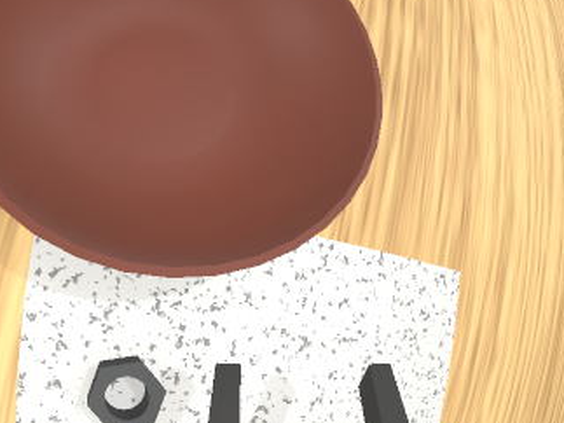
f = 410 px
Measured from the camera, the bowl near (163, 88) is 160mm away.
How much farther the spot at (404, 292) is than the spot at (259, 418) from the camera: 46mm.
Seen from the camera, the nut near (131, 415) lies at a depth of 128mm.
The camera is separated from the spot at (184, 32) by 168mm.
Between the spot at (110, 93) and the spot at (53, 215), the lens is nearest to the spot at (53, 215).
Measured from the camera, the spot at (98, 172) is 140mm away.
